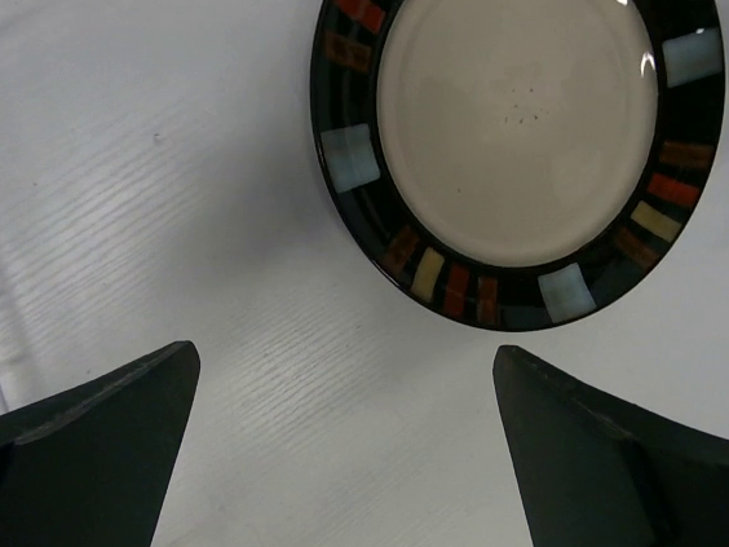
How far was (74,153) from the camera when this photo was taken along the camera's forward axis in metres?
0.212

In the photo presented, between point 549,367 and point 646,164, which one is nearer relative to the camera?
point 549,367

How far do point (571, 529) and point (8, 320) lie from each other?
23.0 centimetres

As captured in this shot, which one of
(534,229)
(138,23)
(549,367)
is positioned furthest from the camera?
(534,229)

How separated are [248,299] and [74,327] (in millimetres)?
77

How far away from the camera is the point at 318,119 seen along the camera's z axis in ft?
0.720

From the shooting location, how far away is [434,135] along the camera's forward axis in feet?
0.837

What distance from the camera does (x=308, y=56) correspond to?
0.763 ft

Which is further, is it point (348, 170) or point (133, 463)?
point (348, 170)

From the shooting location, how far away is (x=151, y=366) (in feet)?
0.389

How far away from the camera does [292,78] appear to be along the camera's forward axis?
0.232 m

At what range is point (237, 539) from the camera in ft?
0.855

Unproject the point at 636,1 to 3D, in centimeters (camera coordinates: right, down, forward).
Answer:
(14.1, -14.0, 26.4)

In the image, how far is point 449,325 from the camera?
0.276 m

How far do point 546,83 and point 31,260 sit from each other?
0.261 metres

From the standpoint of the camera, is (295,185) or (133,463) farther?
(295,185)

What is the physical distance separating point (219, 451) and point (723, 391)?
0.336m

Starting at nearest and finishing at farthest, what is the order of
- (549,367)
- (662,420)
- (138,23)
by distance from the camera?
(662,420)
(549,367)
(138,23)

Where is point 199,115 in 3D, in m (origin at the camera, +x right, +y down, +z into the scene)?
(-0.072, -0.069, 0.224)

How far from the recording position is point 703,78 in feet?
0.883

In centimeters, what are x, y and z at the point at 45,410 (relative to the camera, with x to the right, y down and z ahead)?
(-5.8, 2.5, 9.0)

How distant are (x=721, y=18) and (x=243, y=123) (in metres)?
0.278

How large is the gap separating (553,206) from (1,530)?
0.273 meters
